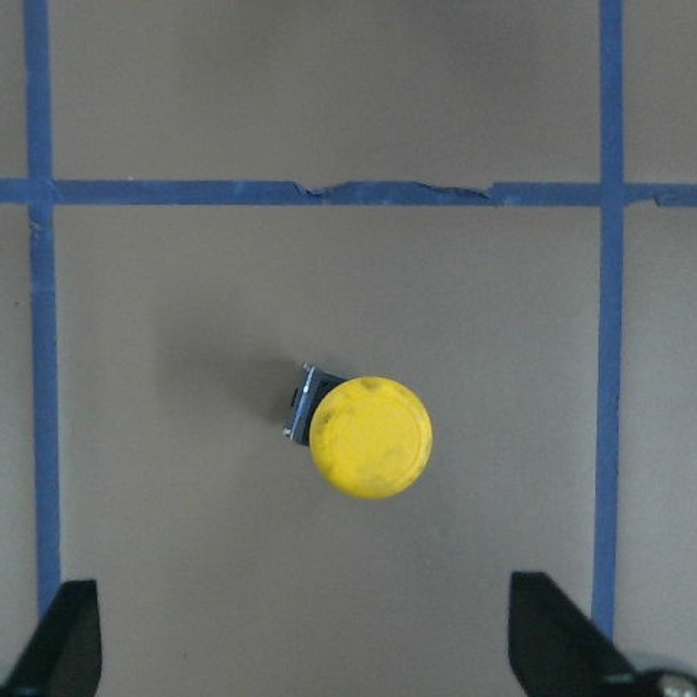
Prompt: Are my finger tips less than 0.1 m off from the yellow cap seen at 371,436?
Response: yes

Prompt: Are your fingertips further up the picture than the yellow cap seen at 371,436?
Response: no

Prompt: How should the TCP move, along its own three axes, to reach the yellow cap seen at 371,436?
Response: right: 0.026 m; up: 0.027 m; forward: 0.052 m

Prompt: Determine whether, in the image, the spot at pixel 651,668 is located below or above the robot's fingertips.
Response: below

